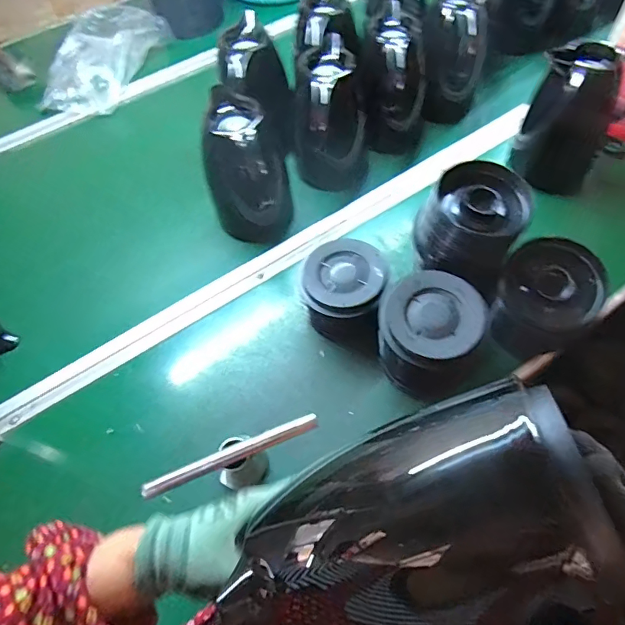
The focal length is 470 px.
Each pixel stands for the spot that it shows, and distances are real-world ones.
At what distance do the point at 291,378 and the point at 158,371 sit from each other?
0.610 feet

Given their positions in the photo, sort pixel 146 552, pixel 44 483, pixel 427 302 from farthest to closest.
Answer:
pixel 44 483, pixel 427 302, pixel 146 552

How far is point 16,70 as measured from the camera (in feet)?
3.01

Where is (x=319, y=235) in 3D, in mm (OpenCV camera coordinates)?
(12, -122, 739)

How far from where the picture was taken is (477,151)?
0.81m

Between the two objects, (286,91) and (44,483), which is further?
(286,91)

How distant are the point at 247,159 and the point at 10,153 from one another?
0.56m

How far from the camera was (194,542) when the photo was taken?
1.177 feet

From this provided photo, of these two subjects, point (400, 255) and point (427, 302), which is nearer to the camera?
point (427, 302)

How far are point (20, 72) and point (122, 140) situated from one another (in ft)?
0.87

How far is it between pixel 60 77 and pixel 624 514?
1133 millimetres

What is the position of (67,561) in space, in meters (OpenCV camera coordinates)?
(-0.170, 0.173, 0.342)

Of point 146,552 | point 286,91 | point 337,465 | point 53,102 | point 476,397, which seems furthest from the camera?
point 53,102

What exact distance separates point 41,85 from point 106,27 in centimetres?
20.9

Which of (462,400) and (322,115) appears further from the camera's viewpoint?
(322,115)

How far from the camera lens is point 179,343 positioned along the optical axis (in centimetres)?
68.7

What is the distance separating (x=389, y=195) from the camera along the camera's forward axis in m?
0.78

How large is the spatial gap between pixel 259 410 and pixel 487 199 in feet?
1.32

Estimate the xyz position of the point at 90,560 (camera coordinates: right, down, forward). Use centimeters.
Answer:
(-16.2, 18.0, 35.7)

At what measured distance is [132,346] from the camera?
686 millimetres

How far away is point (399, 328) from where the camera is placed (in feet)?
1.76

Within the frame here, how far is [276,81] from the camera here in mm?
717

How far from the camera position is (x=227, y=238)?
2.545 feet
